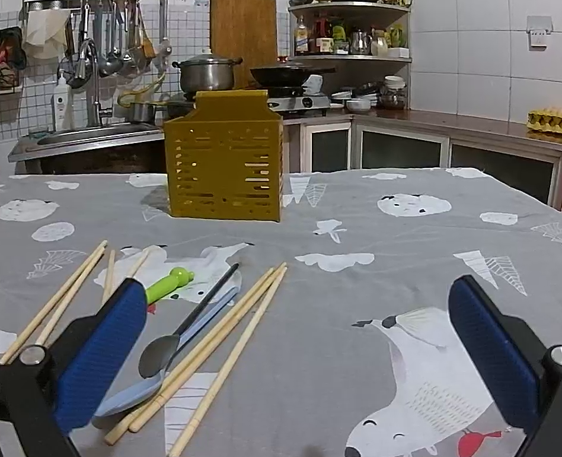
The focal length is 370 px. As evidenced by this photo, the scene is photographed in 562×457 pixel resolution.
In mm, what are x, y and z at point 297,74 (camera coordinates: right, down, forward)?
(76, -735, 1646)

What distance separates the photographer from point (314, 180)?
2.026 feet

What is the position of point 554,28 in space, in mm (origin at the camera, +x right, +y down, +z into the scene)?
(1334, -908, 1199)

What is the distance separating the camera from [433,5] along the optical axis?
1708 millimetres

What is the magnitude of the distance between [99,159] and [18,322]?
1.090 meters

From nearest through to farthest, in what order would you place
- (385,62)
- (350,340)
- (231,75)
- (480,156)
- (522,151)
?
(350,340)
(522,151)
(480,156)
(231,75)
(385,62)

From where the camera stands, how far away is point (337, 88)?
2245 millimetres

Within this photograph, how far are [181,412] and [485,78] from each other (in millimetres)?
2037

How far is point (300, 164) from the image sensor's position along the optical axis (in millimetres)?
1654

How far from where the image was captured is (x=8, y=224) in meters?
0.430

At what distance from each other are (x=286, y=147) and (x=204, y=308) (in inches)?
56.17

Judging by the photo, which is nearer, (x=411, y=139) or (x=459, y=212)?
(x=459, y=212)

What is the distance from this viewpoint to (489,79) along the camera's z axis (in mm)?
1596

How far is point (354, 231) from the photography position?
1.438ft

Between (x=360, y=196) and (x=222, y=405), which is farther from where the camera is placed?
(x=360, y=196)

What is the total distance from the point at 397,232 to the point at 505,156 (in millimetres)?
1077

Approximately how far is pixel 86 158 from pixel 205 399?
1207 mm

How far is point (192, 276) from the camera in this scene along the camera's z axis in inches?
13.34

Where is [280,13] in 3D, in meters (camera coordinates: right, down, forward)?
(-0.015, -1.285, 1.932)

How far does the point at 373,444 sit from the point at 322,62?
221.0 cm

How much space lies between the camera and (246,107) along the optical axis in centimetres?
50.1

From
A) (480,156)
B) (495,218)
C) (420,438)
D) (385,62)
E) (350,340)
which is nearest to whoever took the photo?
(420,438)

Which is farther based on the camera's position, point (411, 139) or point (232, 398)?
point (411, 139)
